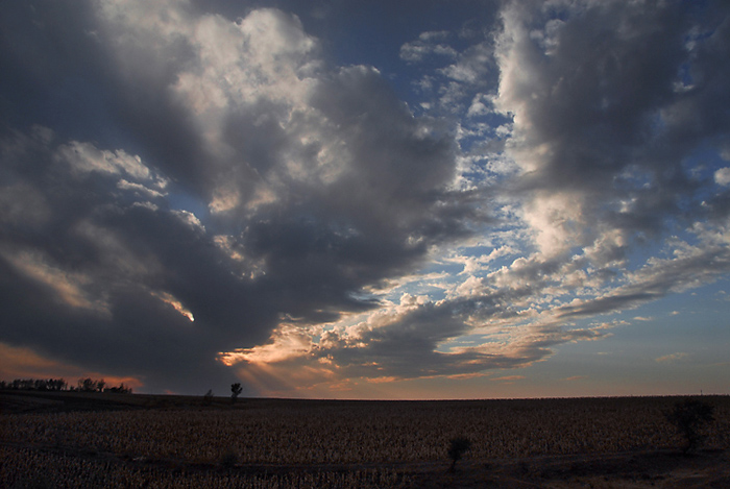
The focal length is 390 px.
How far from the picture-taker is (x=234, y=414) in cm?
6456

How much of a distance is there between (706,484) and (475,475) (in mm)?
12792

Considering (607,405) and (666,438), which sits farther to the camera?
(607,405)

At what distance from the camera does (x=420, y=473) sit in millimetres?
25594

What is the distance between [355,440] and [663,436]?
2810cm

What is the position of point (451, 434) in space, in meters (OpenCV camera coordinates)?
(8.88, 19.59, 39.81)

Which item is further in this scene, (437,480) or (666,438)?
(666,438)

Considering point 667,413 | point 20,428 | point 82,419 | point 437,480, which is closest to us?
point 437,480

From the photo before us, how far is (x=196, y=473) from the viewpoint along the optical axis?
26812mm

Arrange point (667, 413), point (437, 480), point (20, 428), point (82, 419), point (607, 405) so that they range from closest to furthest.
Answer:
point (437, 480) → point (667, 413) → point (20, 428) → point (82, 419) → point (607, 405)

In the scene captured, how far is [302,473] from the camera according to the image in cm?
2639

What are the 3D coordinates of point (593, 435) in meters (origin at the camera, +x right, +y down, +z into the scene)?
(21.64, 18.04, 36.47)

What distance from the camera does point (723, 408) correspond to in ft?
187

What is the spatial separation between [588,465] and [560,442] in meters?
7.82

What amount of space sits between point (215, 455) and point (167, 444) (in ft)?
22.3

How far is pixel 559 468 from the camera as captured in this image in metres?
26.1

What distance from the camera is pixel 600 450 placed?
101 ft

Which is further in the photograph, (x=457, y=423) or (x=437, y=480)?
(x=457, y=423)

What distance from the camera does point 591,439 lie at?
34.4m

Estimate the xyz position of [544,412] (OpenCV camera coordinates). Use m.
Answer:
(27.83, 25.98, 59.69)

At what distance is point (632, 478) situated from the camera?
24.1 meters

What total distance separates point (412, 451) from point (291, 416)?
3554 cm

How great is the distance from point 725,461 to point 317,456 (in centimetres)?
2883
